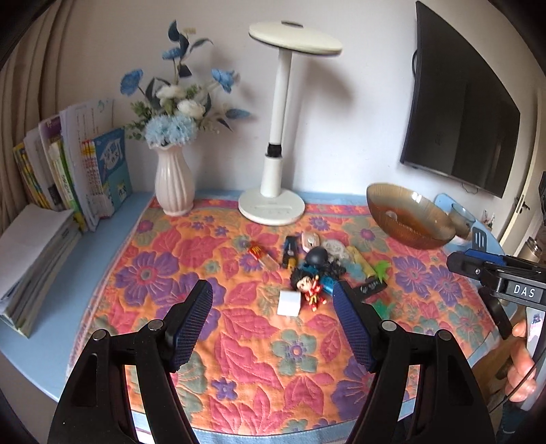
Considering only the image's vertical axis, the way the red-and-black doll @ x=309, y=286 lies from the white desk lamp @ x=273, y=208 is down.
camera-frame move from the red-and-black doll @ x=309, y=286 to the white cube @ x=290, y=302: 1 inch left, 1 inch down and 1 inch back
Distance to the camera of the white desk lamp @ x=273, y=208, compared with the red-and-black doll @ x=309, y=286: farther.
